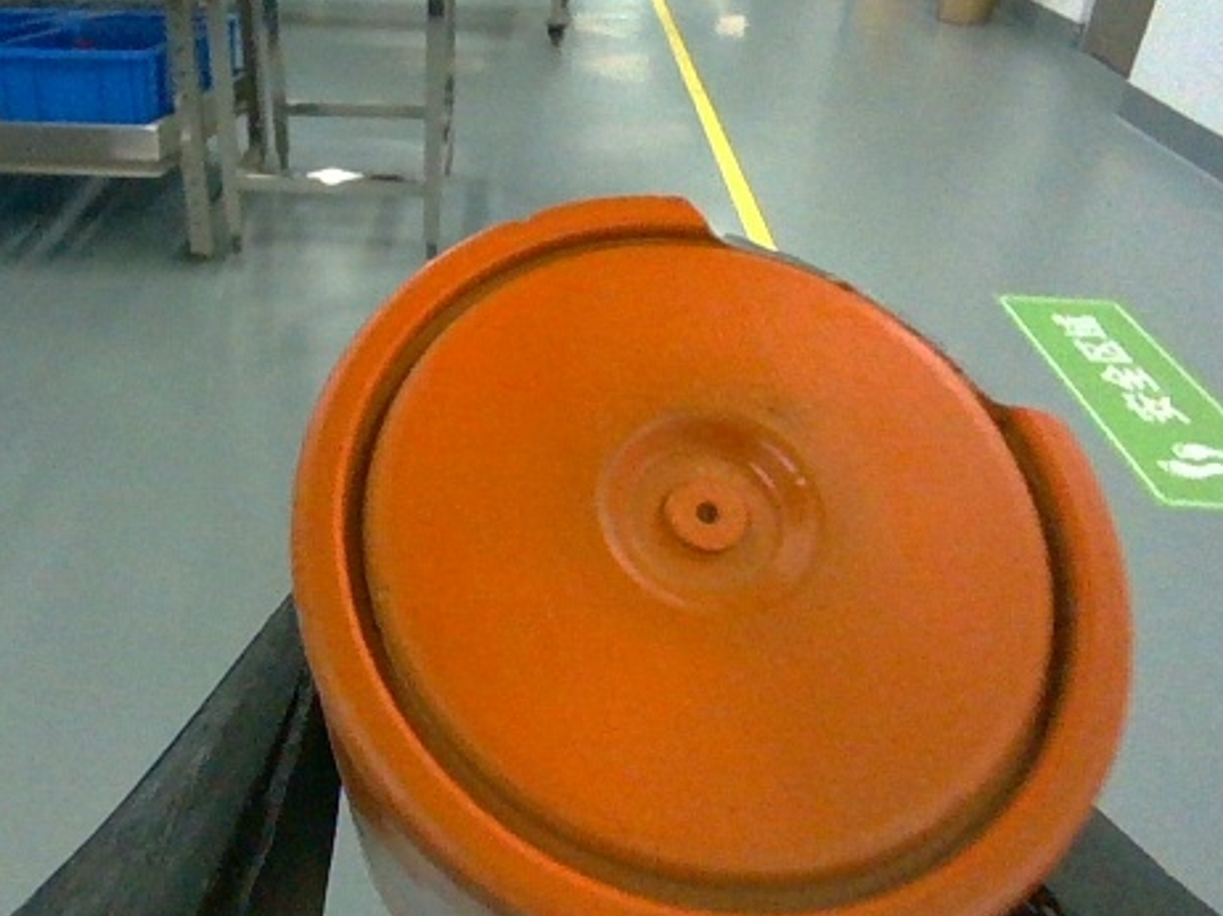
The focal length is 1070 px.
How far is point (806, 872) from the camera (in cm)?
6.1
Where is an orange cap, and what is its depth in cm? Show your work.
Pixel: (718, 626)
Edge pixels: (332, 382), (1064, 848)
Span in pixels = √((1064 - 332)² + (848 - 382)²) = 868 px
Actual span ≈ 5.1 cm
Depth = focal length · actual span / span in pixels = 1070 · 5.1 / 868 = 6.3 cm
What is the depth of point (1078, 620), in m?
0.064
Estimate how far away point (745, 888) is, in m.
0.061
